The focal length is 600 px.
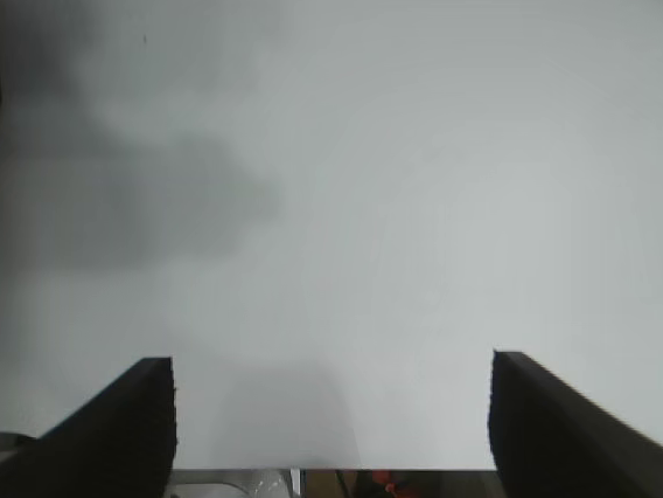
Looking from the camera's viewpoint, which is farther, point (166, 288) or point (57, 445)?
point (166, 288)

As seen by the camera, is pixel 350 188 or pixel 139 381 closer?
pixel 139 381

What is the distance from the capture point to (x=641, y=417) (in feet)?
1.159

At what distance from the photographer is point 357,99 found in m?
0.317

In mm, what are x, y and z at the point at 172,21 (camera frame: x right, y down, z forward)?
(-81, -116, 306)

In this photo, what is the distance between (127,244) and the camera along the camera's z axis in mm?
320

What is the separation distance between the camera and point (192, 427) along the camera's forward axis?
33.9 centimetres

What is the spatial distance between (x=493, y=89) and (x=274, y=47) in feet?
0.385

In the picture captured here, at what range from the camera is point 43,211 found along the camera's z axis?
12.44 inches

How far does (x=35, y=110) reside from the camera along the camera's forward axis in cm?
30.8

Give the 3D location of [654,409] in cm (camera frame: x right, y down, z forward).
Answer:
(18.6, 9.3, 35.3)

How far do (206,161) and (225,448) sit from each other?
16.2cm

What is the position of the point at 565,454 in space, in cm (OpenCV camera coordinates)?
(3.4, 3.0, 8.9)

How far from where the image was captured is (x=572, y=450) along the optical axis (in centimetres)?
8.7

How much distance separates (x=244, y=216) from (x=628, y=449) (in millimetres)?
259

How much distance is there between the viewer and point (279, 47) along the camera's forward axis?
0.309 m

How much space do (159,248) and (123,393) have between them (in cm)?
23.0

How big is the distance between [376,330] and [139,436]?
243mm

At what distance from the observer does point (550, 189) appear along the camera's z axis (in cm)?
33.1

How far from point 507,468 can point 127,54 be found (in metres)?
0.276

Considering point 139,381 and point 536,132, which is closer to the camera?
point 139,381
